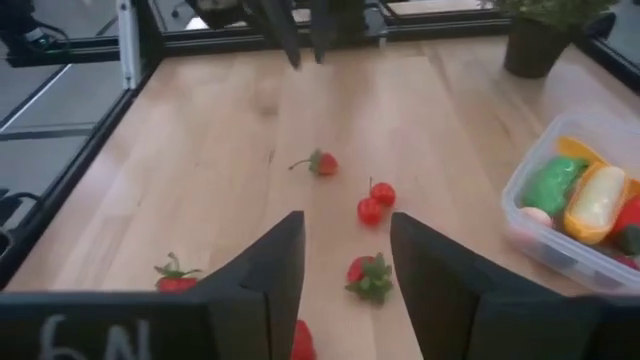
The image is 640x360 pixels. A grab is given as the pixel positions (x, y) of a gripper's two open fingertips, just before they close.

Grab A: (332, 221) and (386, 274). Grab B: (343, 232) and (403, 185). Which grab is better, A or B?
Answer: B

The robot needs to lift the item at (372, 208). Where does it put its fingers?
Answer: [[357, 196], [396, 220]]

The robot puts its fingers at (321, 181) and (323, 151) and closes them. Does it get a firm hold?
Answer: Yes

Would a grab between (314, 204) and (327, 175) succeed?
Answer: No

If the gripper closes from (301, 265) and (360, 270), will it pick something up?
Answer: No

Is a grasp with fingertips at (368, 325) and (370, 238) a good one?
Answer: Yes

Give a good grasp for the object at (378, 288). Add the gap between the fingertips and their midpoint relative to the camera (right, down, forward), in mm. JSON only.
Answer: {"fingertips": [[336, 273], [404, 283]], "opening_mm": 57, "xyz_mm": [43, 84, 274]}

